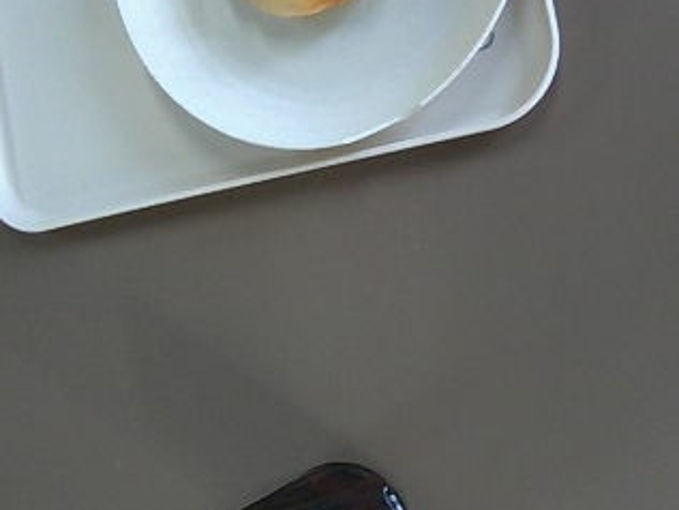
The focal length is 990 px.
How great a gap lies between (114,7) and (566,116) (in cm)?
23.6

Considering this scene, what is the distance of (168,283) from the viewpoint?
0.494 m

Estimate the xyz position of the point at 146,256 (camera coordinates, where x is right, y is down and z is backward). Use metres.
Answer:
(-0.095, 0.000, -0.498)

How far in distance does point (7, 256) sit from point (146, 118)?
0.112m

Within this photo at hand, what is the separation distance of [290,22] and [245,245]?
107mm

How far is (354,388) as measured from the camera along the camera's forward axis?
1.489 feet

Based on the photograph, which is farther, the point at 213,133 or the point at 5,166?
the point at 5,166

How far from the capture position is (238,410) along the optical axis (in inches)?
18.89

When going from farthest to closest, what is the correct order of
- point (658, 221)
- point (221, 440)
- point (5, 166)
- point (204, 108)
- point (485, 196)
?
point (5, 166)
point (221, 440)
point (204, 108)
point (485, 196)
point (658, 221)

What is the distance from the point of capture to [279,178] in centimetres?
46.6

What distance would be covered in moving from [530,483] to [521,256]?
0.318 feet

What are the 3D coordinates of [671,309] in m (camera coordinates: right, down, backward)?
(0.134, 0.022, -0.394)

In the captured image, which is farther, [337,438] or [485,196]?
[337,438]

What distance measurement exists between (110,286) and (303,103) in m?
0.141

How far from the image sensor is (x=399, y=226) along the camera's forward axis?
442 millimetres

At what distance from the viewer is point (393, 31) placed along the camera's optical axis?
434 millimetres

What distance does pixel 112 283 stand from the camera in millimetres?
507

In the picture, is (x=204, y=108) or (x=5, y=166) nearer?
(x=204, y=108)

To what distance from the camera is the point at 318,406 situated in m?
0.462

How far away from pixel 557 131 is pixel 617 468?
14.2 cm

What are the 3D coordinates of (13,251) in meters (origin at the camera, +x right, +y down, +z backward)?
(-0.171, -0.002, -0.533)

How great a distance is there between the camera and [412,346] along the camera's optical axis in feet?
1.448

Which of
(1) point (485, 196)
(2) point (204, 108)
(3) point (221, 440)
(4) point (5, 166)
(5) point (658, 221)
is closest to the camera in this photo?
(5) point (658, 221)
